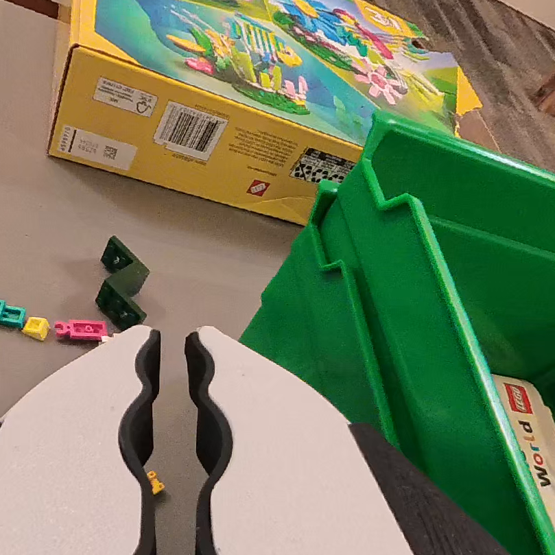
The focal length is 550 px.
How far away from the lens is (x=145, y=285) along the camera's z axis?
262 mm

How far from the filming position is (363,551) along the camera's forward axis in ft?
0.23

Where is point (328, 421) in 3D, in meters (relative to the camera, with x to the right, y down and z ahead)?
(0.008, 0.026, 0.096)

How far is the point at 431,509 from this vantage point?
80 millimetres

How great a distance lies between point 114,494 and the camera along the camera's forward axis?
74 millimetres

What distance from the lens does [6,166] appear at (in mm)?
262

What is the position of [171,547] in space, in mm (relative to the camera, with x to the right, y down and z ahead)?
(-39, 101, 188)

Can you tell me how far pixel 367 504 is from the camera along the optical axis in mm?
79

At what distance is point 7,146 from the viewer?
27.1 cm

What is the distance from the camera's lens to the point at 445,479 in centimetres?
12.5

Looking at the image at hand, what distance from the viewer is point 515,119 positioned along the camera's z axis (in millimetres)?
3152

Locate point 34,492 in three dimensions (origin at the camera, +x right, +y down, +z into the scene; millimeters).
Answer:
(-36, 32, 72)
